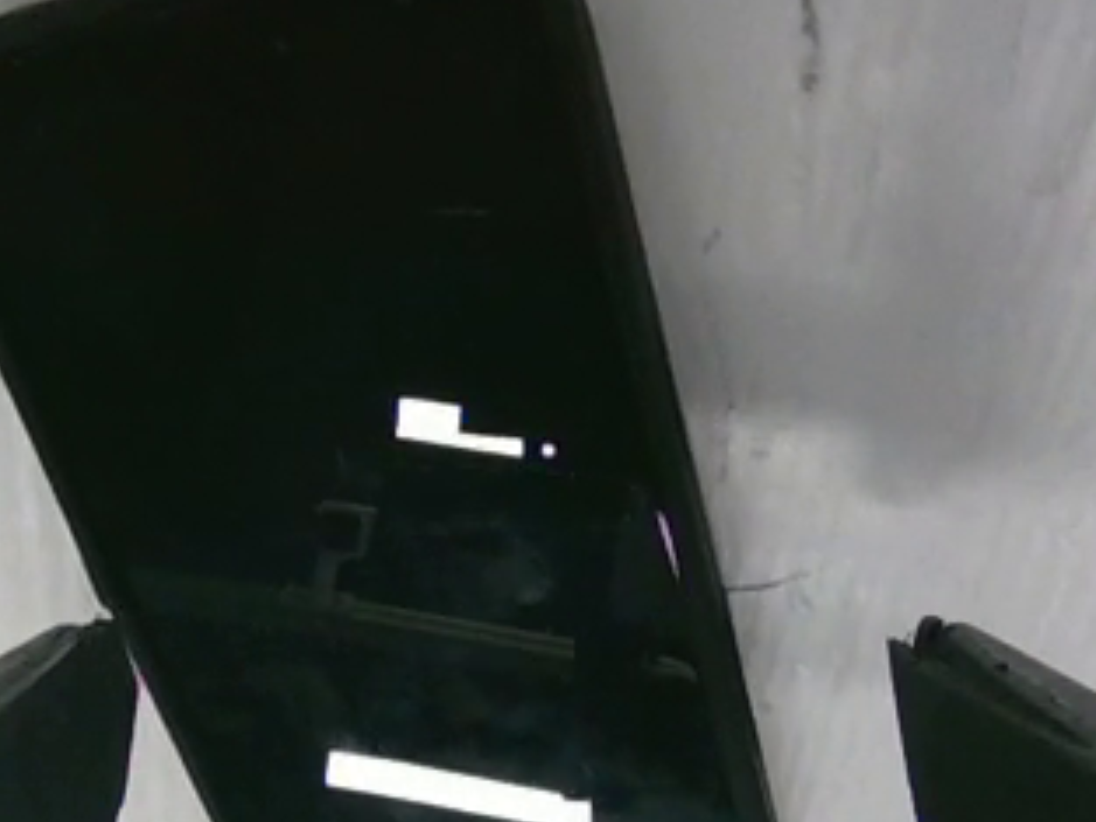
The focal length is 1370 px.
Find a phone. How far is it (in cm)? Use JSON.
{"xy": [281, 208], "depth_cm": 14.9}
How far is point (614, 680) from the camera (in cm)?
17.3
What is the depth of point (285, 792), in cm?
18.8
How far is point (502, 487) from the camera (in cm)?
16.3
